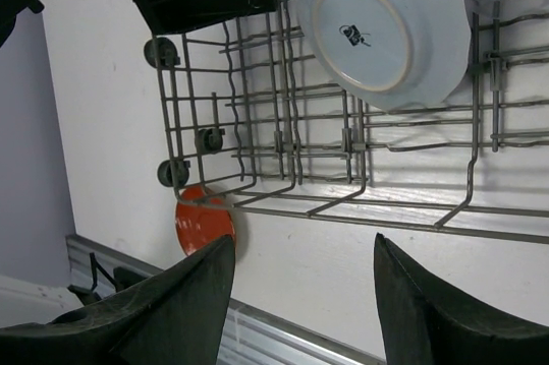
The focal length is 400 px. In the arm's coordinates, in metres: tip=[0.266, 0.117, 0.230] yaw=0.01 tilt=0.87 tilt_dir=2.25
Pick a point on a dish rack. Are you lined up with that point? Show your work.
Dish rack: at (508, 161)
Spot straight below the gripper: (474, 168)
Offset right in the image: about 0.024 m
Offset up in the image: about 0.008 m
Image right, in the arm's axes = (cos(yaw), sin(yaw)) = (cos(0.01), sin(0.01)) = (1.000, 0.010)
Image up, in the arm's axes = (-sin(yaw), cos(yaw)) = (-0.010, 1.000)
Move = offset right * image right + offset up * image up = 0.024 * (1.000, 0.010) + 0.008 * (-0.010, 1.000) = (0.024, 0.008) m
Target = tip + move = (0.266, 0.117) + (0.024, 0.008) = (0.290, 0.125) m
Length of the move = sqrt(0.024^2 + 0.008^2) = 0.025 m
Lined up (within 0.02 m)? 0.025 >= 0.02, so no
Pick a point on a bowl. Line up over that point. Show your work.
Bowl: at (382, 15)
Spot straight below the gripper: (474, 168)
Offset right in the image: about -0.044 m
Offset up in the image: about 0.105 m
Image right, in the arm's axes = (cos(yaw), sin(yaw)) = (cos(0.01), sin(0.01)) = (1.000, 0.010)
Image up, in the arm's axes = (-sin(yaw), cos(yaw)) = (-0.010, 1.000)
Move = offset right * image right + offset up * image up = -0.044 * (1.000, 0.010) + 0.105 * (-0.010, 1.000) = (-0.045, 0.105) m
Target = tip + move = (0.266, 0.117) + (-0.045, 0.105) = (0.221, 0.222) m
Length of the move = sqrt((-0.045)^2 + 0.105^2) = 0.114 m
Lined up already (within 0.02 m)? 0.114 >= 0.02, so no
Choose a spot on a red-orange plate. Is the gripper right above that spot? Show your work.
Red-orange plate: at (201, 226)
Spot straight below the gripper: (474, 168)
Offset right in the image: about -0.341 m
Offset up in the image: about -0.111 m
Image right, in the arm's axes = (cos(yaw), sin(yaw)) = (cos(0.01), sin(0.01)) = (1.000, 0.010)
Image up, in the arm's axes = (-sin(yaw), cos(yaw)) = (-0.010, 1.000)
Move = offset right * image right + offset up * image up = -0.341 * (1.000, 0.010) + (-0.111) * (-0.010, 1.000) = (-0.340, -0.114) m
Target = tip + move = (0.266, 0.117) + (-0.340, -0.114) = (-0.074, 0.003) m
Length of the move = sqrt((-0.340)^2 + (-0.114)^2) = 0.359 m
Lined up (within 0.02 m)? 0.359 >= 0.02, so no
